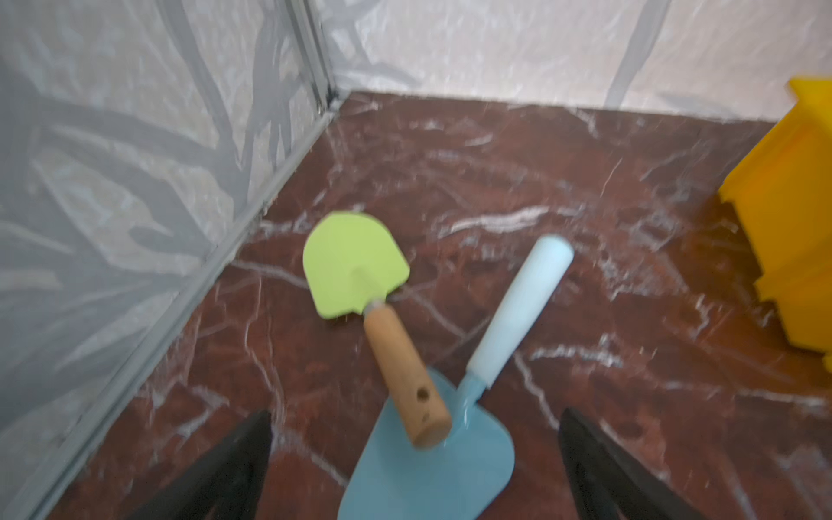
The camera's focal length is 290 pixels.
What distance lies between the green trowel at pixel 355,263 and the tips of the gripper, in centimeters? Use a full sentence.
The green trowel at pixel 355,263 sits 15 cm from the gripper's fingertips.
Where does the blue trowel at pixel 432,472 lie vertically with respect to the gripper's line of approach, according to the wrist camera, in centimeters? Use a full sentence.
Relative to where the jaws point in the wrist view, the blue trowel at pixel 432,472 is 6 cm down.
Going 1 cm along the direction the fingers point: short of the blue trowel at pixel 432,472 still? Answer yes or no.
Yes.
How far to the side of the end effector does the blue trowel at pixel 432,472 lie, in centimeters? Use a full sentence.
The left-right offset of the blue trowel at pixel 432,472 with respect to the end effector is 1 cm right.
